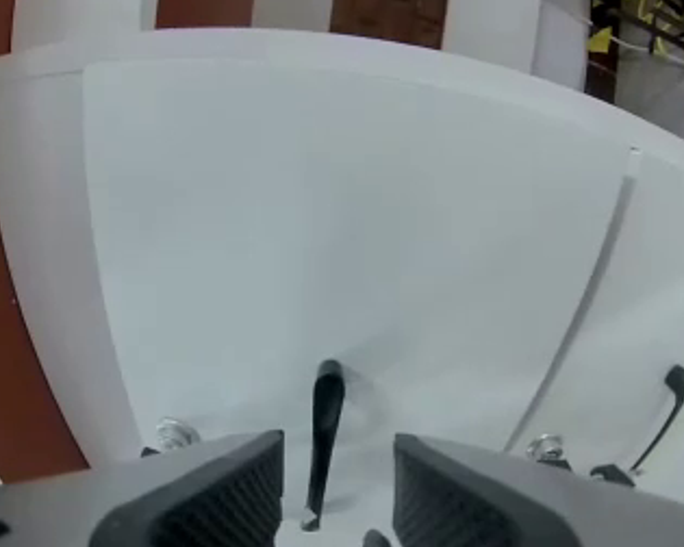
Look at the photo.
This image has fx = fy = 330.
(1) distance from camera to the point at 70,400, in centimeters? Just the number.
Solution: 15.8
(2) Say the depth of the point at 487,170. Give it in centimeters. Just the number.
Solution: 9.2
(3) How far off is the point at 296,192 from whoever took this picture, in centimeters? Just the number.
Solution: 9.3
(4) If I'm looking through this camera, how far away is the point at 218,380, in centimeters? Just the number.
Solution: 12.0
(5) Which of the point at 591,459 and the point at 285,391 is the camera farther from?
Solution: point at 591,459
(6) Depth estimate for the point at 159,166, please. Give it in centimeters. Just the number.
Solution: 8.9
(7) Give an estimate of the distance between the point at 70,400 and the point at 159,166. Give it in centimeters. Just the number.
Solution: 17.0
(8) how far the point at 591,459 from the point at 296,192
Give it in centimeters. Just the number.
Solution: 22.4
